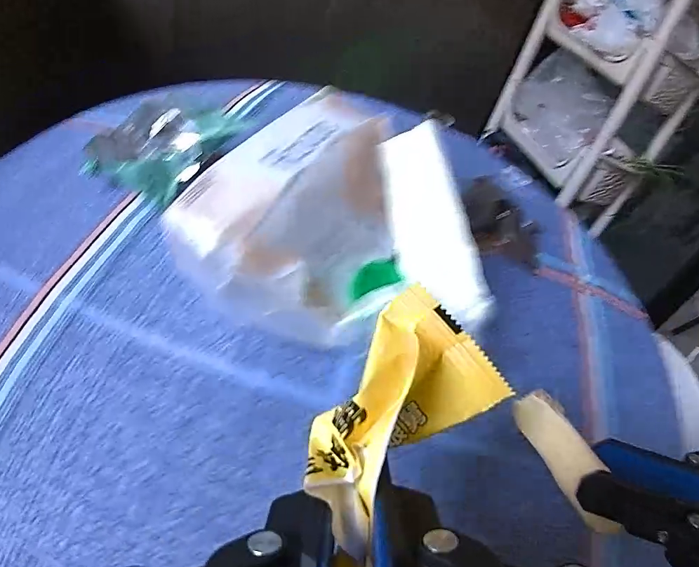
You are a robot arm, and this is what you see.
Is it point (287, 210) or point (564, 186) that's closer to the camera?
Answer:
point (287, 210)
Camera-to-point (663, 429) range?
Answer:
22.9 cm
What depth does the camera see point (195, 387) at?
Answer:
18.2 cm
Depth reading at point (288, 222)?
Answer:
17.6 cm
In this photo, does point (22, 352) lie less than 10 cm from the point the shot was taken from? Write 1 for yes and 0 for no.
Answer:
0
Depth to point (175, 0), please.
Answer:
76.6 cm
